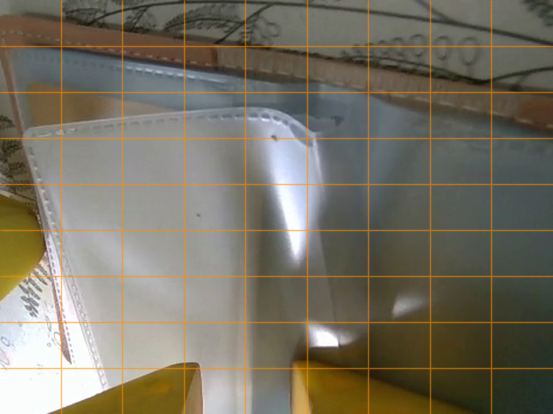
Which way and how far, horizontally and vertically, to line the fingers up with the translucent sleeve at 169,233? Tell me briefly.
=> Just 0.016 meters left and 0.028 meters up.
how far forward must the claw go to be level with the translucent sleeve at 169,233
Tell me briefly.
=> About 0.012 meters, forward only.
